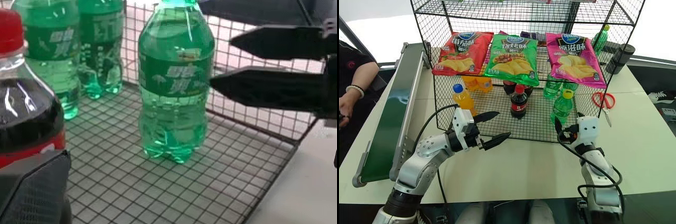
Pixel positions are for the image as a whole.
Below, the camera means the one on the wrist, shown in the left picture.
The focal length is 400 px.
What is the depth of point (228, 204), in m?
0.31
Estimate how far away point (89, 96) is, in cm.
43.9
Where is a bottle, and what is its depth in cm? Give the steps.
Position in the image: (175, 72)
Edge pixels: (138, 65), (212, 65)
Size in the image = 212 - 138 = 74 px
Real size ≈ 5.8 cm
Distance = focal length · real size / size in the image = 400 · 5.8 / 74 = 31.4 cm
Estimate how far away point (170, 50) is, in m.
0.29
